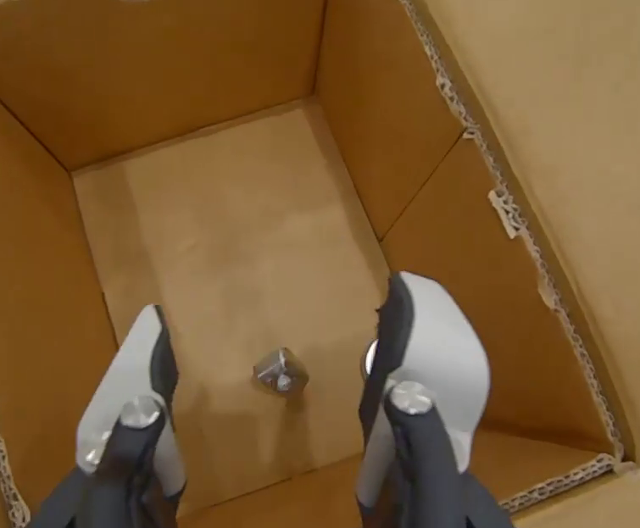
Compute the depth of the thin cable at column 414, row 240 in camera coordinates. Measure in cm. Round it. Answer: This image doesn't seem to have a thin cable in it.
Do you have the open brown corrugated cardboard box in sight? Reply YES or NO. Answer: YES
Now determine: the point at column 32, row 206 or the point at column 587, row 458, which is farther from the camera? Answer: The farther one is the point at column 32, row 206.
